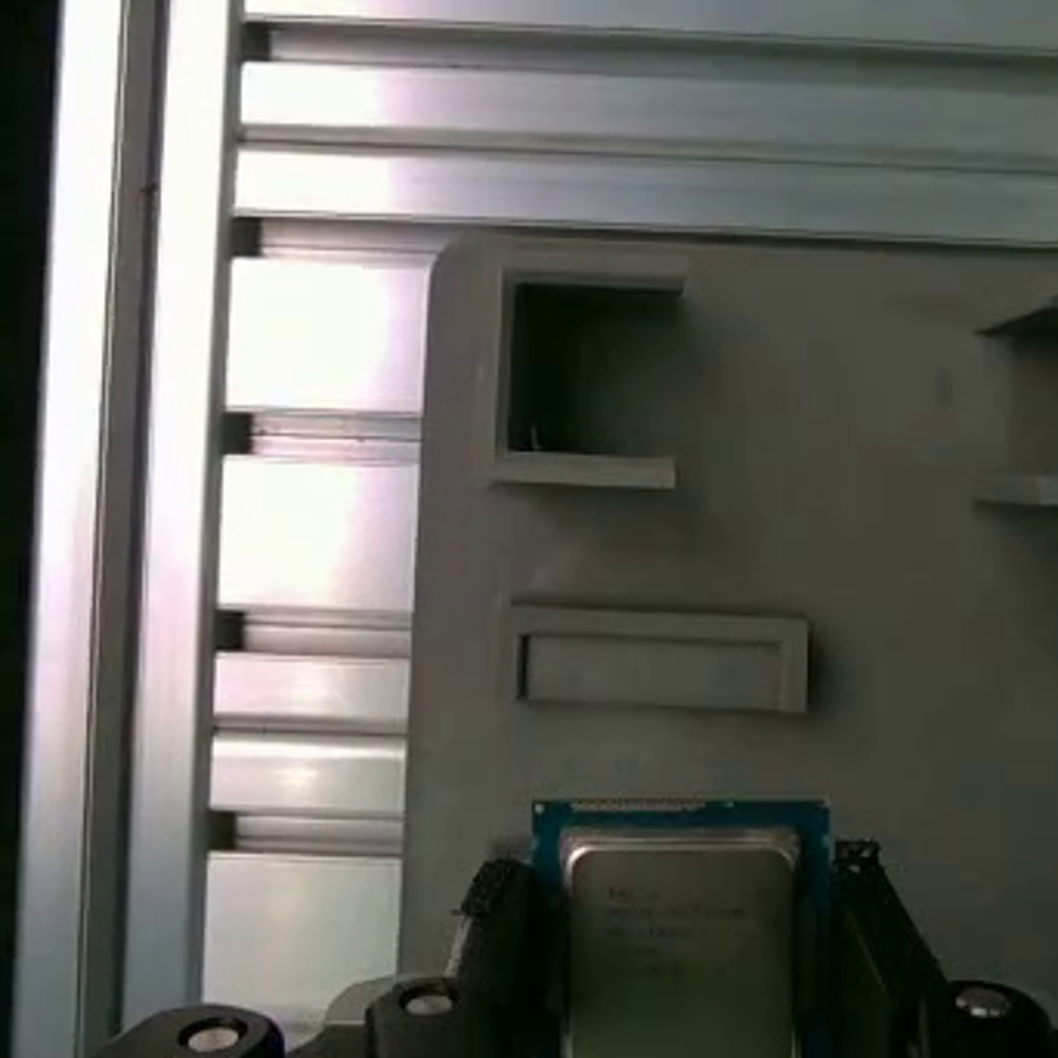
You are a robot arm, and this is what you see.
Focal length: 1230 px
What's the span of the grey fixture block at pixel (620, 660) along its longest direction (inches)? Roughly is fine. 2 inches.
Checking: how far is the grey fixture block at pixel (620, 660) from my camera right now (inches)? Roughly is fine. 9 inches.
